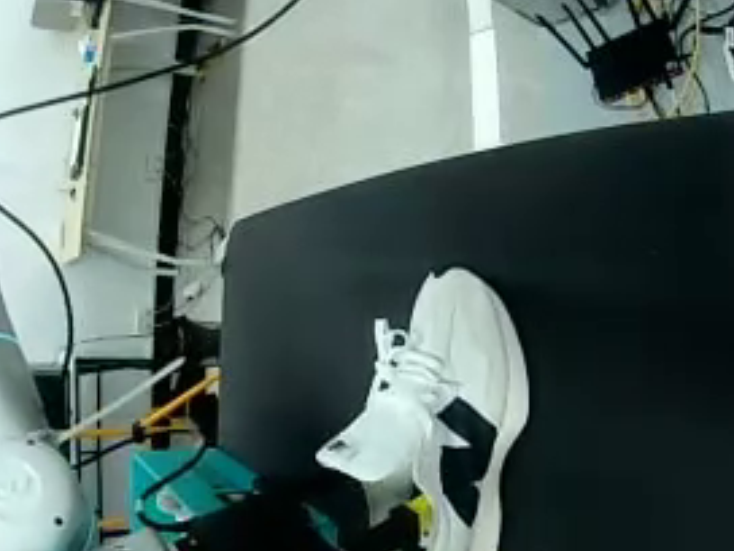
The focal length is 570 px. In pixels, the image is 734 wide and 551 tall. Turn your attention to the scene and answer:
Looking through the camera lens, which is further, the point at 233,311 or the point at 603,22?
the point at 603,22

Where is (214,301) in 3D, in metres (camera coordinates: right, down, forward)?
(-0.795, 0.126, 2.902)

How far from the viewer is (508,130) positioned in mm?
1434

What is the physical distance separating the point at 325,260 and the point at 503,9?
1136 mm

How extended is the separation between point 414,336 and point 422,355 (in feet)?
0.077

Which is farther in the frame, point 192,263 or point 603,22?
point 192,263

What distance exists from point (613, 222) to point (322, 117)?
1938mm

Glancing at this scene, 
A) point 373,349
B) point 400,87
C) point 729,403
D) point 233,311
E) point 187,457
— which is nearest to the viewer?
point 729,403

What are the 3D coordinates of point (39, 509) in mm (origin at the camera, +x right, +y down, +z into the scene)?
(-220, 155, 314)

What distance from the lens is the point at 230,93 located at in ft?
9.806

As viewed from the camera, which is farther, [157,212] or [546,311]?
[157,212]

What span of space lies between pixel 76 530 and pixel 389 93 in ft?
5.812

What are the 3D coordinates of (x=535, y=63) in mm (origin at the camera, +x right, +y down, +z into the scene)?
(449, -558, 1370)

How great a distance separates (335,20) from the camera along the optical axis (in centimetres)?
219.0

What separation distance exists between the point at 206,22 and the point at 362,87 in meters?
1.715

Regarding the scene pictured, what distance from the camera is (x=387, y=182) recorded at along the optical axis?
0.632 m

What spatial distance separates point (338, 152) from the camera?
2.108m

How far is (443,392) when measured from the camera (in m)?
0.448

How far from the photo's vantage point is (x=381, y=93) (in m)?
1.920

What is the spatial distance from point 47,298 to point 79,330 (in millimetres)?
279

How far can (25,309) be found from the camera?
282.9 centimetres

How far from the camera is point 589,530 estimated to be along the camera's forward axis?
1.272 feet

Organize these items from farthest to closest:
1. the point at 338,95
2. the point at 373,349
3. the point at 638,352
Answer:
the point at 338,95 > the point at 373,349 > the point at 638,352
